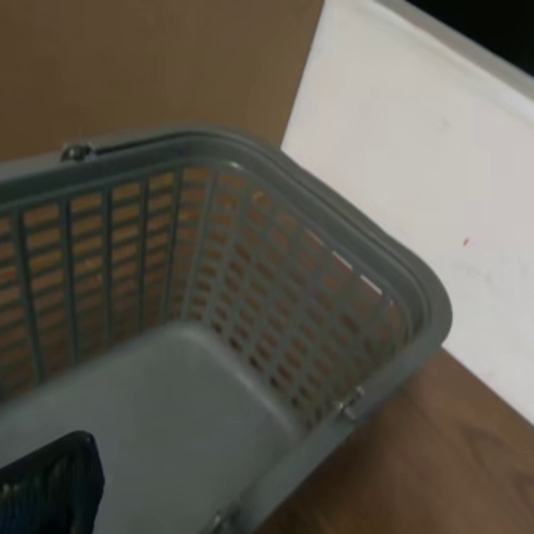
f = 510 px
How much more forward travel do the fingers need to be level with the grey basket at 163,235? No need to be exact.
15 inches
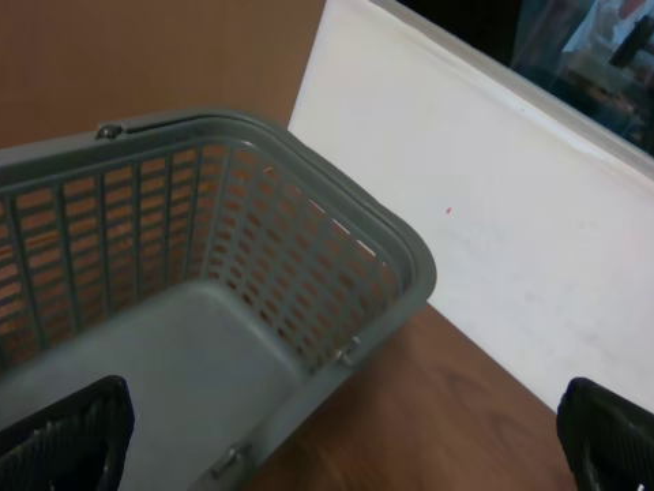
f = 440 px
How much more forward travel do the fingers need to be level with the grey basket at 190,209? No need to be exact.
15 inches
